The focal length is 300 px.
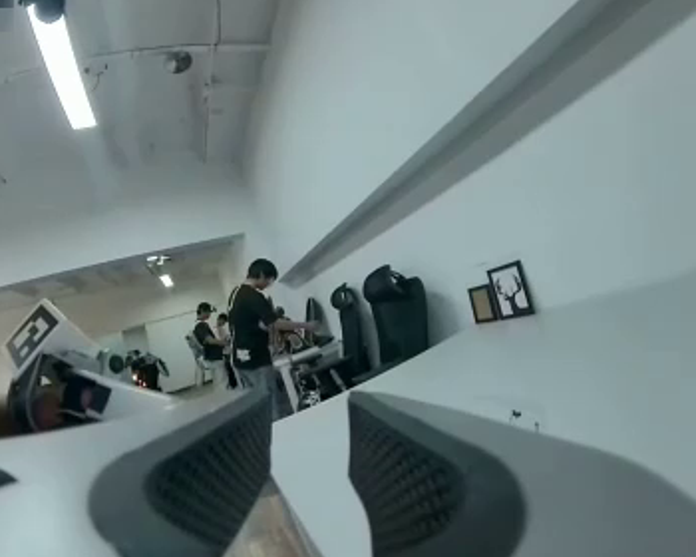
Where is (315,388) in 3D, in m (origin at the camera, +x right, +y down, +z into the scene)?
(-0.192, 0.669, 1.773)

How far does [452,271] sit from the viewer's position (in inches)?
51.12

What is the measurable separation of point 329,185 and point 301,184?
366 mm

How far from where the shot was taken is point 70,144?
1931 millimetres

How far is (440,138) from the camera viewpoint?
3.261ft

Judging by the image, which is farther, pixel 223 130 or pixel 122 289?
pixel 122 289

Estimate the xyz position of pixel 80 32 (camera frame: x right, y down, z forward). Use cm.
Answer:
(-162.0, -146.7, 106.8)

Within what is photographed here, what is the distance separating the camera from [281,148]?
2044mm

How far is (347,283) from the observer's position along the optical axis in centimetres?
210.4

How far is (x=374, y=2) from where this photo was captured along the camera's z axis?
0.936 metres

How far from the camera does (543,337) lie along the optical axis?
0.751 metres

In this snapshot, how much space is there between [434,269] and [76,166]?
3373 mm

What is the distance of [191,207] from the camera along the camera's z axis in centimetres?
273.9

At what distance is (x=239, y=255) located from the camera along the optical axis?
130.29 inches

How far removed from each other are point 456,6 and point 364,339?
1.713 m

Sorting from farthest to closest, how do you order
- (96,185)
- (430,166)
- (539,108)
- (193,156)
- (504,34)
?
1. (193,156)
2. (96,185)
3. (430,166)
4. (539,108)
5. (504,34)

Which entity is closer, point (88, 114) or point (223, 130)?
point (88, 114)

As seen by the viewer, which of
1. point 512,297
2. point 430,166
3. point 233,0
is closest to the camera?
point 512,297

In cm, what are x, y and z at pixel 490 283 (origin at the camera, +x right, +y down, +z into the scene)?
(56.1, 2.6, 114.1)

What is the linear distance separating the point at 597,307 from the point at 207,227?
3001 millimetres

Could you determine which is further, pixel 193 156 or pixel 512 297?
pixel 193 156

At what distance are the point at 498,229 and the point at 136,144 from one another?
308.6 centimetres

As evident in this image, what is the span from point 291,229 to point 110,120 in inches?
73.42
